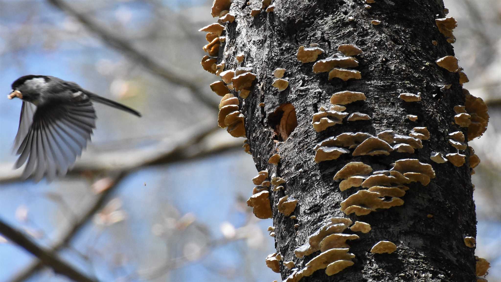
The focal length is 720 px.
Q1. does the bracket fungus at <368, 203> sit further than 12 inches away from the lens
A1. yes

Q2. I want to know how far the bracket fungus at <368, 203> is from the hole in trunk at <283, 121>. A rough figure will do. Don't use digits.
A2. four inches

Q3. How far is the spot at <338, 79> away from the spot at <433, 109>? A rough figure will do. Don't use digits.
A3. three inches

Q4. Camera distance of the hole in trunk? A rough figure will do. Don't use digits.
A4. twenty-two inches

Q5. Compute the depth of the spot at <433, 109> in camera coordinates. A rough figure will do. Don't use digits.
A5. twenty-one inches

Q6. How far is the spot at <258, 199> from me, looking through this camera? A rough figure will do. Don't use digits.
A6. twenty-two inches

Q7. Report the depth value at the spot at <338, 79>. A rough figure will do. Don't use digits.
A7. twenty-one inches

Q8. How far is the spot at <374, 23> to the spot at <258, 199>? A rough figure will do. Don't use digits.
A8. six inches

